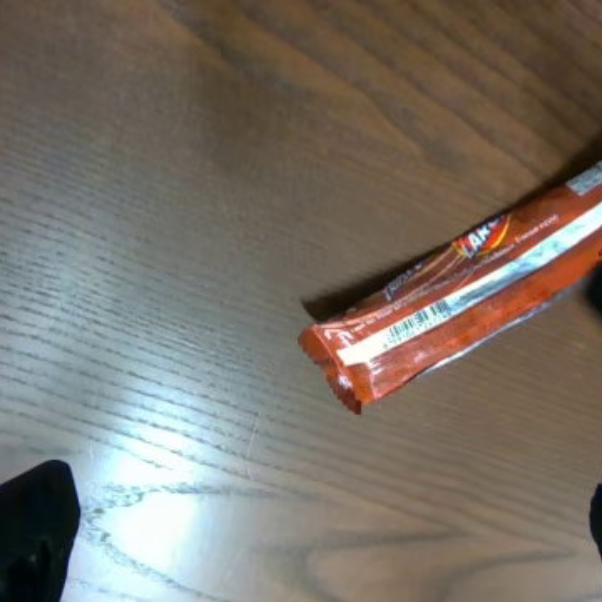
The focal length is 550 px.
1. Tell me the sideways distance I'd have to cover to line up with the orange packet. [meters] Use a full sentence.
Lining my fingers up with the orange packet takes a sideways move of 0.078 metres to the right.
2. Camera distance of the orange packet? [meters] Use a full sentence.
The orange packet sits 0.245 metres from the camera.
